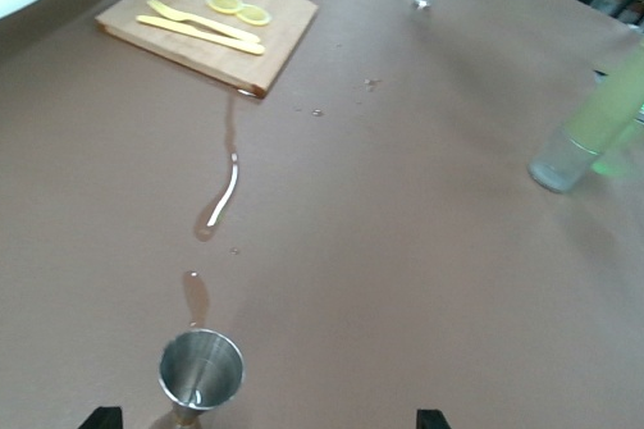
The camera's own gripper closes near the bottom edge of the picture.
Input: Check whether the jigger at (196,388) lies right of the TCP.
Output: no
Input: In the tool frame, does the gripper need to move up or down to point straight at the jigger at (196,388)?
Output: down
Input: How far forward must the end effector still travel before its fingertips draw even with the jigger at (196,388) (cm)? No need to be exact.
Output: about 14 cm
